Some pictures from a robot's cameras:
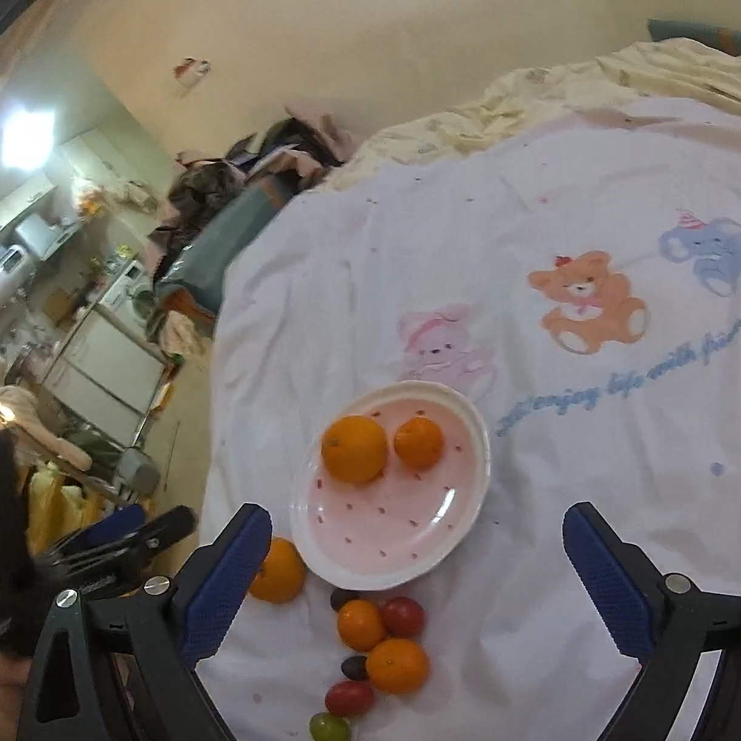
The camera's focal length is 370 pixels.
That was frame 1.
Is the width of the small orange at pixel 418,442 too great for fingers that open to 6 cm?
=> No
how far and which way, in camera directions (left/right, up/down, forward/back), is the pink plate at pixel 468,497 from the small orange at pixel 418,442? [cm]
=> 3.8 cm right; 3.9 cm down; 3.1 cm back
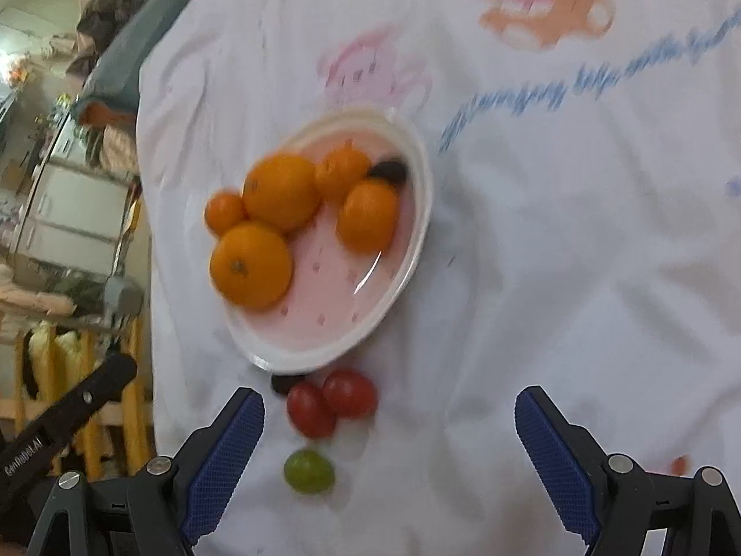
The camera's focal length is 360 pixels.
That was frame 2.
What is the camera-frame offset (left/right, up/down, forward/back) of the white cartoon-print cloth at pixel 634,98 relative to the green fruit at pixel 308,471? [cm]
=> 19.1 cm right; 22.2 cm up; 5.3 cm back
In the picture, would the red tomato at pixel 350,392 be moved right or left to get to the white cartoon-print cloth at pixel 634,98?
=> Right
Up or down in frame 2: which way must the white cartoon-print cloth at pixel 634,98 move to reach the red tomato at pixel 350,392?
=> Down
